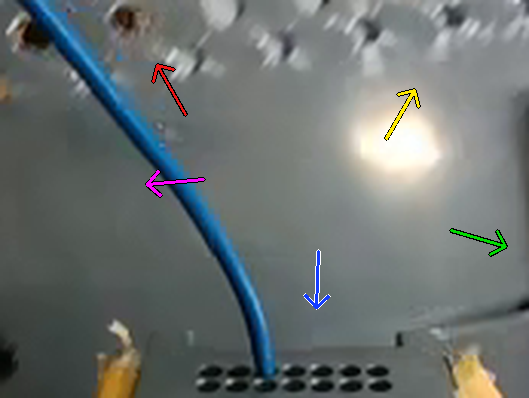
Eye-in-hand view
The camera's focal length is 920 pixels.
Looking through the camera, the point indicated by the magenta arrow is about 197mm away.
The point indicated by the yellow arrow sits 207mm from the camera.
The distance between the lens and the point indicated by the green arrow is 214mm.
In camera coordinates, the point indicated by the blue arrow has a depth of 206mm.
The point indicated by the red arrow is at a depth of 196mm.
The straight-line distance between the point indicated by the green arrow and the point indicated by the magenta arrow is 84mm.
